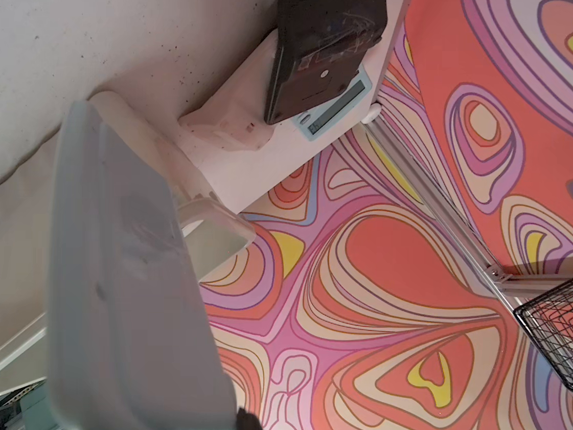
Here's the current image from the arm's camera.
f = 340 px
measured depth of the spot at pixel x=139, y=43: 11 inches.
the spot at pixel x=360, y=300 depth estimate: 33 inches.
the spot at pixel x=277, y=218 distance from viewpoint: 35 inches.
the spot at pixel x=482, y=22 distance from viewpoint: 20 inches.
distance camera to the spot at pixel x=461, y=28: 21 inches.
the spot at pixel x=269, y=405 distance from viewpoint: 32 inches.
range the spot at pixel x=277, y=218 to the spot at pixel x=474, y=374: 21 inches.
the spot at pixel x=474, y=374 distance to camera: 32 inches.
